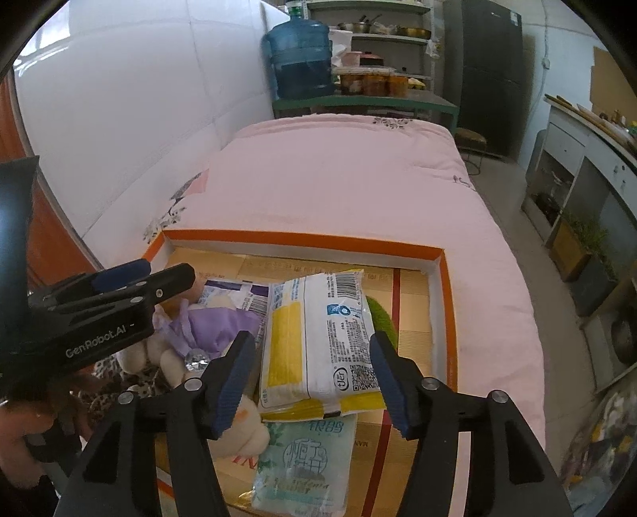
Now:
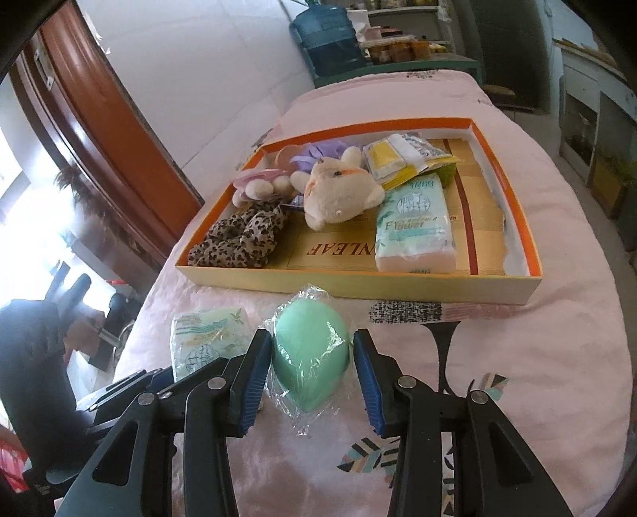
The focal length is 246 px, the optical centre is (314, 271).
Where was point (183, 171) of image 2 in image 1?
[83, 239]
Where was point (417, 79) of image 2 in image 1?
[384, 128]
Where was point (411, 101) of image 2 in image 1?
[369, 168]
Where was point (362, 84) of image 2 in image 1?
[317, 125]
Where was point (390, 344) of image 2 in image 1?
out of view
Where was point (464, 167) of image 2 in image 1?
[409, 338]
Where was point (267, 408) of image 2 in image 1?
out of view
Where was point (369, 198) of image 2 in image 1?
[245, 449]
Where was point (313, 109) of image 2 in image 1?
[250, 154]
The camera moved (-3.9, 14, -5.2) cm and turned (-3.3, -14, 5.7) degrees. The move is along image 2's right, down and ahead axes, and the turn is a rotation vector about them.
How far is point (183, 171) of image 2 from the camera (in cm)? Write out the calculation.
Same point in image 1: (83, 239)
Lens distortion: too large to triangulate
Depth ≈ 34.7 cm
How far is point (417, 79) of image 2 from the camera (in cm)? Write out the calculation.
Same point in image 1: (384, 128)
Lens distortion: too large to triangulate
Depth ≈ 44.8 cm
